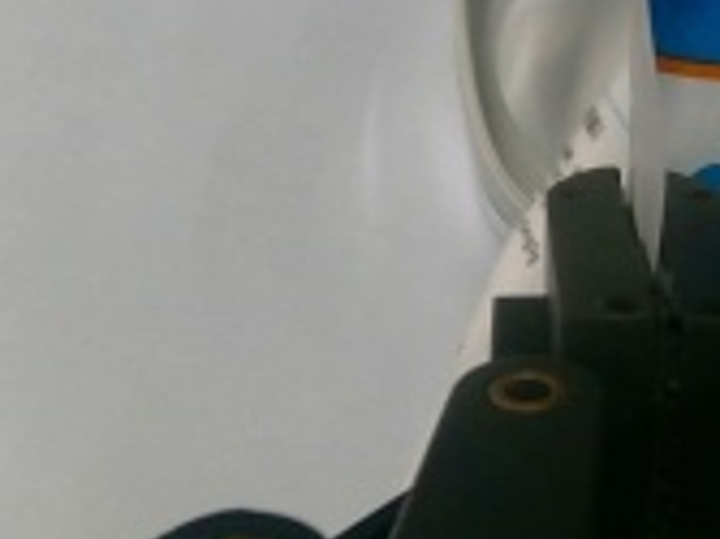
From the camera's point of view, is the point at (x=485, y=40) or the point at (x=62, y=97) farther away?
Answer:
the point at (x=62, y=97)
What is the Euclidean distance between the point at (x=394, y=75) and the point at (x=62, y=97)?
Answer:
approx. 9.2 centimeters
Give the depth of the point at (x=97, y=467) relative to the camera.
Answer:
approx. 27.8 centimeters
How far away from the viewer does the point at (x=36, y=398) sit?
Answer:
approx. 28.1 centimeters
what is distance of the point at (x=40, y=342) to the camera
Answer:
approx. 28.2 centimeters
